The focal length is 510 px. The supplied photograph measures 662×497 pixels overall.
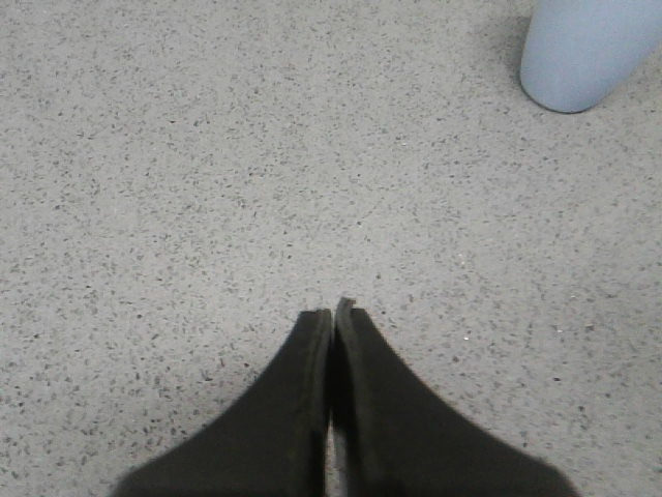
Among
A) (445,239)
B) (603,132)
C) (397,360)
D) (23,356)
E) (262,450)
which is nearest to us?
(262,450)

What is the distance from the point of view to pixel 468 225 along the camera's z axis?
28.4 cm

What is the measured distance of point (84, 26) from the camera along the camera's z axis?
33.9cm

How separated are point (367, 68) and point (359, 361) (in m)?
0.28

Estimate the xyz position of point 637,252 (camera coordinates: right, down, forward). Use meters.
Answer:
(0.169, 0.015, 0.283)

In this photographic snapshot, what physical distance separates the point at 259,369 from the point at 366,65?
0.21 m

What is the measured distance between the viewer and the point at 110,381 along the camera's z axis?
0.757ft

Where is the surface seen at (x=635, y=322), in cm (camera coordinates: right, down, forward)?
(15.6, 5.0, 26.2)

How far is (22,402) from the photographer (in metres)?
0.22

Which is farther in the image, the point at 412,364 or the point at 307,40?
the point at 307,40

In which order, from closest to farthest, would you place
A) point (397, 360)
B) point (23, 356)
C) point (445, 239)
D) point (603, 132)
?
point (397, 360)
point (23, 356)
point (445, 239)
point (603, 132)

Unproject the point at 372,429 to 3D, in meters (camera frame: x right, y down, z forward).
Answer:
(0.006, 0.028, 0.069)

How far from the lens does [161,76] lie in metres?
0.32

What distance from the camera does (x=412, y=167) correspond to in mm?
301

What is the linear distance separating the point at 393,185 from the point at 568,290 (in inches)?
4.26

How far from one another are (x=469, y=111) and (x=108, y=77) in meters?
0.23

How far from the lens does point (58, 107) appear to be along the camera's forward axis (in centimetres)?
30.4

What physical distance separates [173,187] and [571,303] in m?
0.22

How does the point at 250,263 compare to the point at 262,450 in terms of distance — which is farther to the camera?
the point at 250,263

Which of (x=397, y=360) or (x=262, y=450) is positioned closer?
(x=262, y=450)

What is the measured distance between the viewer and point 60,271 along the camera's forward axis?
255mm

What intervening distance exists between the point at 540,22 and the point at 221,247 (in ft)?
0.73

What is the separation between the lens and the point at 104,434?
220 millimetres
